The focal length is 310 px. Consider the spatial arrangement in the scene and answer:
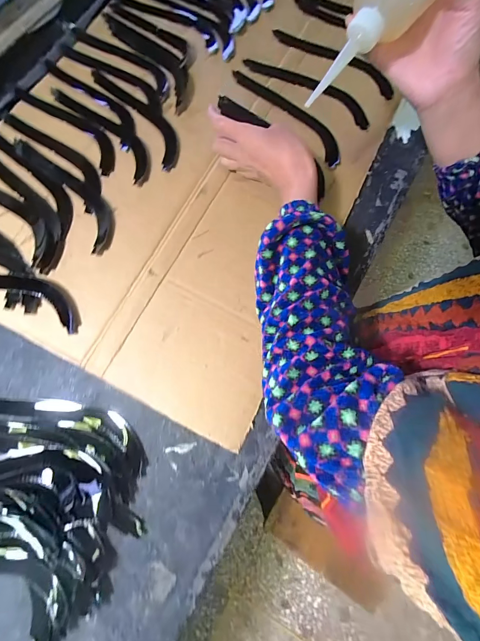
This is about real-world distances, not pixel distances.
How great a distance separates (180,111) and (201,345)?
335 millimetres

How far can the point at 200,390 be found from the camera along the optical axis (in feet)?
1.15

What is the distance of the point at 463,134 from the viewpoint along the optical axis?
0.31 meters

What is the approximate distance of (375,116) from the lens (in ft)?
1.43

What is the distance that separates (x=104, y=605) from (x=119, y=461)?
12.2 centimetres

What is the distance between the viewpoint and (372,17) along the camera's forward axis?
0.24m

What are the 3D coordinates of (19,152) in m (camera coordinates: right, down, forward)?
(-0.299, -0.228, 0.395)

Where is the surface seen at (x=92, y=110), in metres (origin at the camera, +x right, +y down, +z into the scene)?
(-0.215, -0.306, 0.418)

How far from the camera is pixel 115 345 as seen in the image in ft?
1.16

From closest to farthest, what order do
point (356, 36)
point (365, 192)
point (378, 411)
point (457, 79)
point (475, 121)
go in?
point (378, 411) < point (356, 36) < point (457, 79) < point (475, 121) < point (365, 192)

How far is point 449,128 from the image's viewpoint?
0.31 metres

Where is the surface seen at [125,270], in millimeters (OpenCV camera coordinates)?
(-138, -63, 368)

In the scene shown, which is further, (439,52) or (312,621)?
(312,621)

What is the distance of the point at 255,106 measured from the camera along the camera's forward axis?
421 millimetres

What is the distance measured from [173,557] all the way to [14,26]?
0.70 meters

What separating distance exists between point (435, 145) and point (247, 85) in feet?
0.90

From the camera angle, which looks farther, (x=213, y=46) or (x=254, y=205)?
(x=213, y=46)

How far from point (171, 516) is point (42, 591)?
0.417 feet

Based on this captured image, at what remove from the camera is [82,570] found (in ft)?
1.05

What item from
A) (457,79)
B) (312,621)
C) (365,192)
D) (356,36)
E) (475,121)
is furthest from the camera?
(312,621)

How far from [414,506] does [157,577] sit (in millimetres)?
274

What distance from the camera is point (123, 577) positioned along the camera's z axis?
1.077 feet

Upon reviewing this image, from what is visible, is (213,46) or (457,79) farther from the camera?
(213,46)
